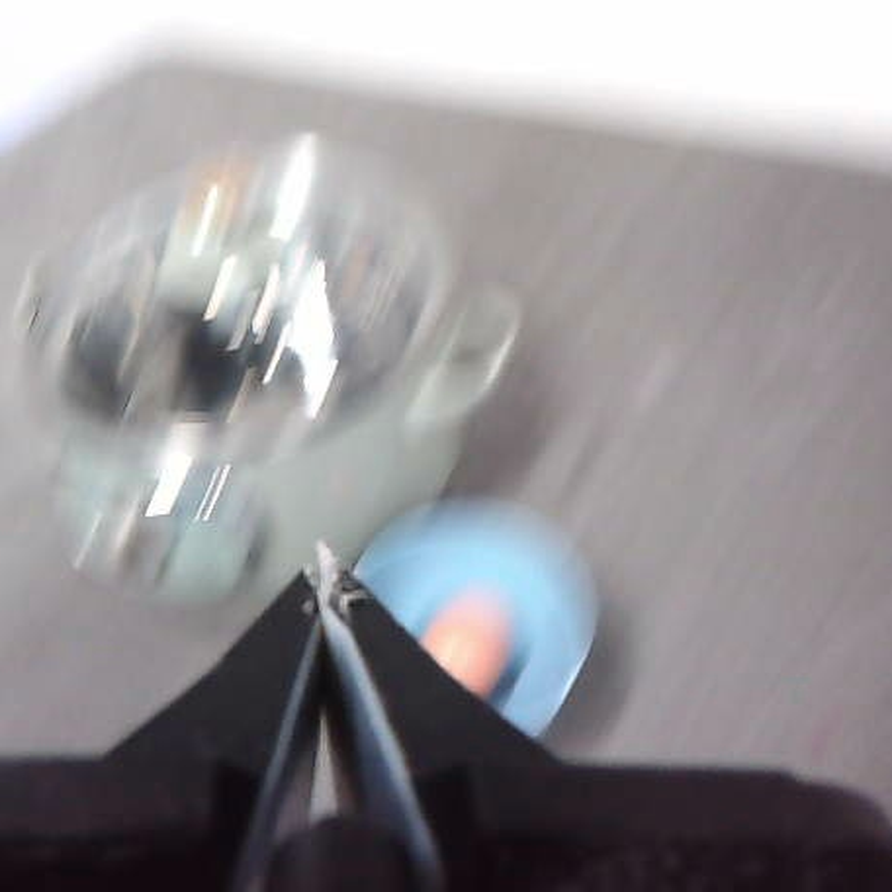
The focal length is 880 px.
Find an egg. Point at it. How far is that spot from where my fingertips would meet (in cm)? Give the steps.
Where the fingertips would meet: pixel (325, 589), depth ~ 13.4 cm
Egg: pixel (474, 636), depth ~ 43.2 cm
Ahead = object depth - fingertip depth = 43.2 - 13.4 = 29.8 cm
Right of the fingertips ~ 7.2 cm
Down from the fingertips ~ 8.0 cm
Distance = sqrt(ahead**2 + right**2 + down**2) = sqrt(29.8**2 + 7.2**2 + 8.0**2) = 31.7 cm
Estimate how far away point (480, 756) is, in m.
0.08
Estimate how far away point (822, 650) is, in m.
0.44
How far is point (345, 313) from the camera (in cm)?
54.5
